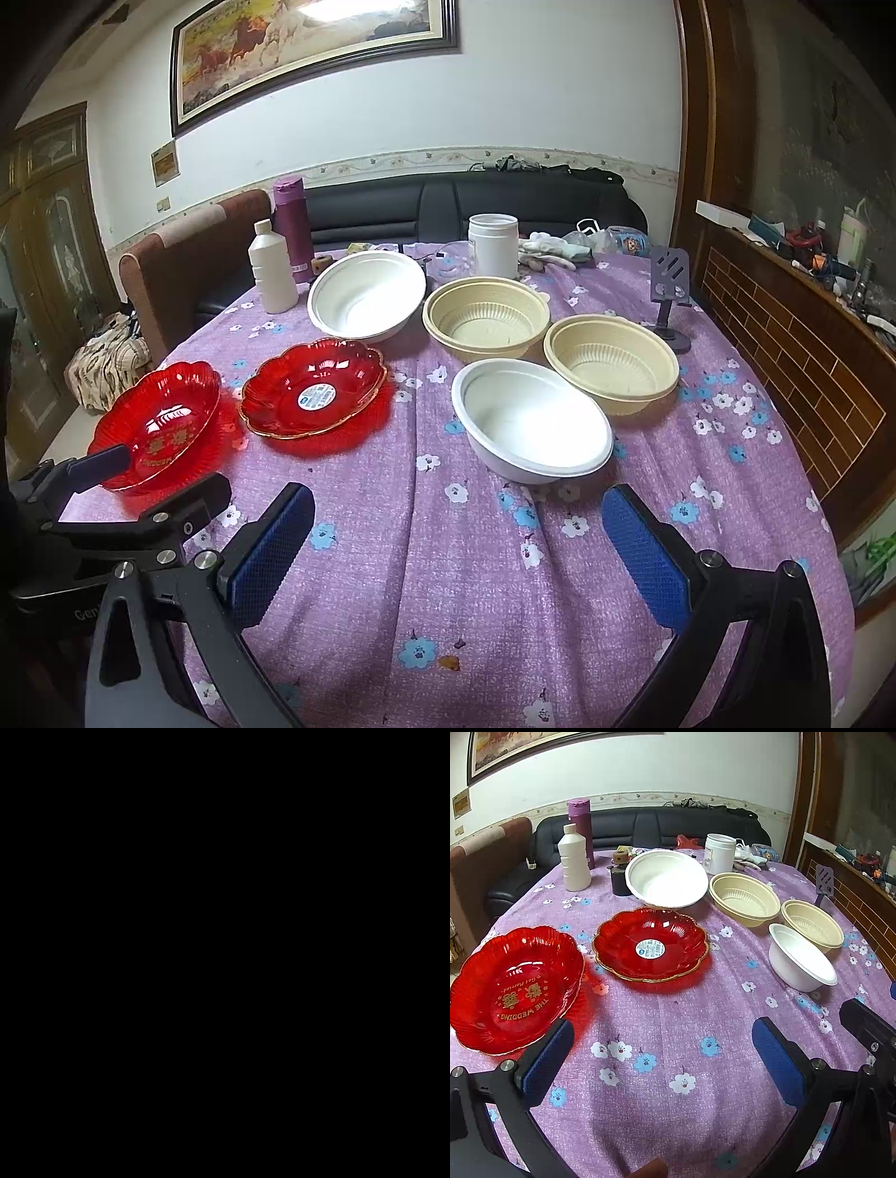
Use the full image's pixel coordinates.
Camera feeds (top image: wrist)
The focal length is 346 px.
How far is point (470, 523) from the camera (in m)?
0.241
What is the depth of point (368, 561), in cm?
21.6
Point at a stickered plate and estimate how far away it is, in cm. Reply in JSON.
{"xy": [314, 387], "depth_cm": 36.7}
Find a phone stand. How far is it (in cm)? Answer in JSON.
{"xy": [670, 292], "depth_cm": 38.3}
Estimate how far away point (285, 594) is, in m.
0.189
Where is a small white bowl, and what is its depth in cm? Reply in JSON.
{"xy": [529, 423], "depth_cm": 29.8}
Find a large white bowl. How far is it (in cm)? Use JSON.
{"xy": [368, 302], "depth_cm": 46.0}
